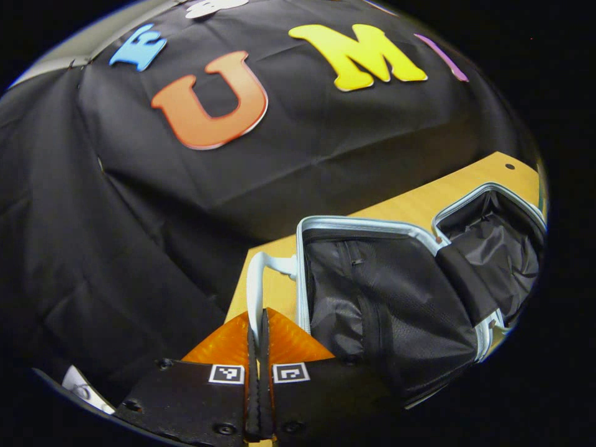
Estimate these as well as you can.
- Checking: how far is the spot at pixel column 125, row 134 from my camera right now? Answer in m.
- 0.328 m.
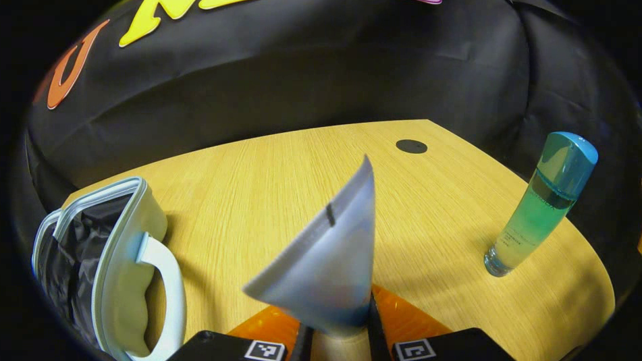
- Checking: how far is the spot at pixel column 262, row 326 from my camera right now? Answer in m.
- 0.081 m.
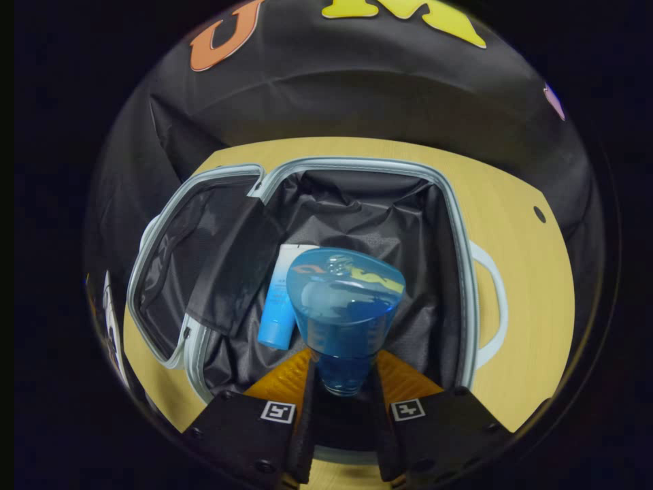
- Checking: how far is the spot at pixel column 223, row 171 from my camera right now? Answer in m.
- 0.392 m.
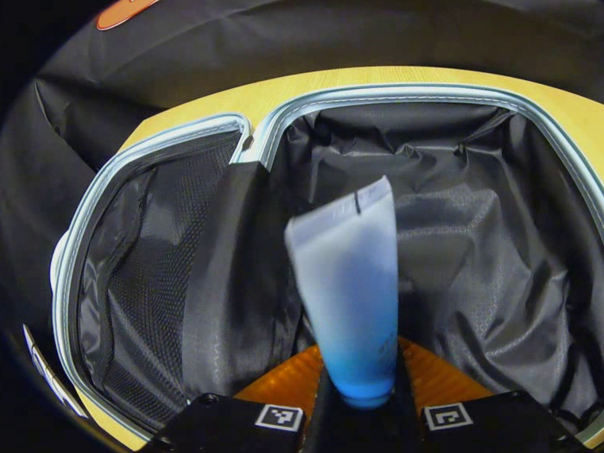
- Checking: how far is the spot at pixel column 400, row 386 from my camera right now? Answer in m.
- 0.079 m.
